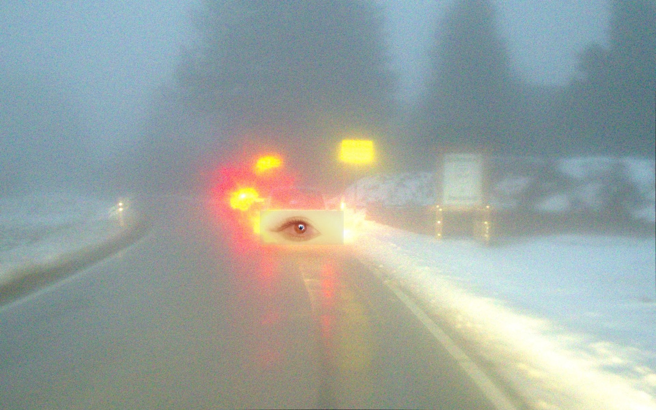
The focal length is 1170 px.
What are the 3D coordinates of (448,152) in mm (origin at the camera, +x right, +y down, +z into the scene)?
(2954, -1164, 28289)

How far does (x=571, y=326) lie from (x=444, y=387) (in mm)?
3003

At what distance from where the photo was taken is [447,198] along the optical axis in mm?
28291

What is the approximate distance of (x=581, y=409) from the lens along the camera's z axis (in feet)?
26.2

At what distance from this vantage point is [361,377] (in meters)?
34.4

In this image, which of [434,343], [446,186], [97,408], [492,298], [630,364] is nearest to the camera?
[97,408]

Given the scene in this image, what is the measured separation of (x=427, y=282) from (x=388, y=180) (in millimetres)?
17042

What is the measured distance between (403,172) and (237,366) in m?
25.0

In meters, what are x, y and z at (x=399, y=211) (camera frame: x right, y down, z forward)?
(2.17, 0.30, 34.35)

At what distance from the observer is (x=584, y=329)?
11.4 m

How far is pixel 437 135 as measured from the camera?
1354 inches

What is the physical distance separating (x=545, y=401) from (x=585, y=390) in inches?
13.7

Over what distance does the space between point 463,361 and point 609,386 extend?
92.1 inches

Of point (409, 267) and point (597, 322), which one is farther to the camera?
point (409, 267)

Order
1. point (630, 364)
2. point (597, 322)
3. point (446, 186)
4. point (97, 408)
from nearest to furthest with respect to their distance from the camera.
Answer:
1. point (97, 408)
2. point (630, 364)
3. point (597, 322)
4. point (446, 186)

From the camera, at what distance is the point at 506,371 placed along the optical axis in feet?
31.7

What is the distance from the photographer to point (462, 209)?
2826 centimetres

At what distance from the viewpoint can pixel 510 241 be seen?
28047 millimetres

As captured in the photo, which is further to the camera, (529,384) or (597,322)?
(597,322)

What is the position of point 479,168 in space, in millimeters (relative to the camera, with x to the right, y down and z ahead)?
(3709, -779, 28234)

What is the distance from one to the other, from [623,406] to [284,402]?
230 cm

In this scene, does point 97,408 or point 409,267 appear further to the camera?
point 409,267

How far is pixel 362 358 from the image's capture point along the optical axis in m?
34.4
